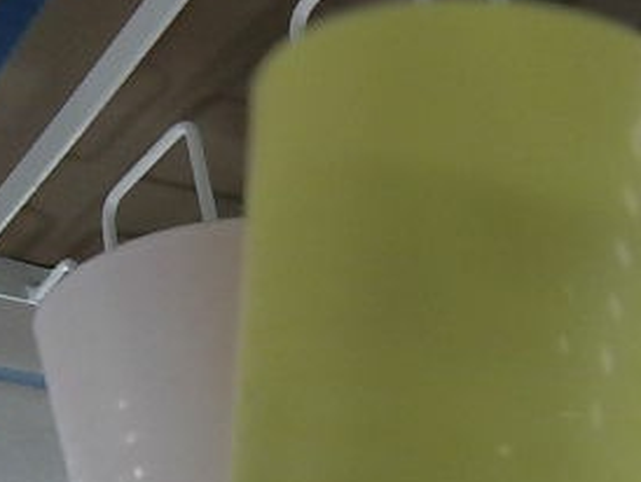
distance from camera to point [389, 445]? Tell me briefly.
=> In camera coordinates, point [389, 445] has a depth of 5.3 in.
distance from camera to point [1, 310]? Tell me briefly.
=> In camera coordinates, point [1, 310] has a depth of 14.7 in.
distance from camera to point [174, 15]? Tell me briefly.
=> In camera coordinates, point [174, 15] has a depth of 10.0 in.
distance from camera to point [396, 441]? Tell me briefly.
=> In camera coordinates, point [396, 441] has a depth of 5.3 in.
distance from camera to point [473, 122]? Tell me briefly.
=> In camera coordinates, point [473, 122] has a depth of 5.4 in.
